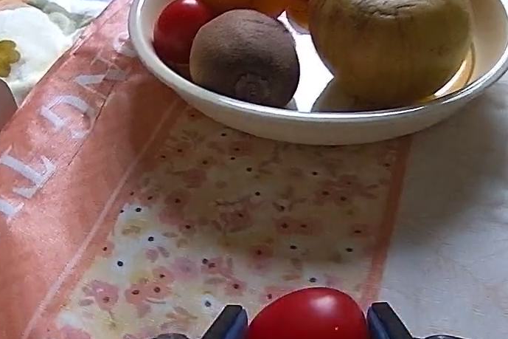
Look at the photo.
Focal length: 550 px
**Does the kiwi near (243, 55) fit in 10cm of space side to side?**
yes

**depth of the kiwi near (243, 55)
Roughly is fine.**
22cm

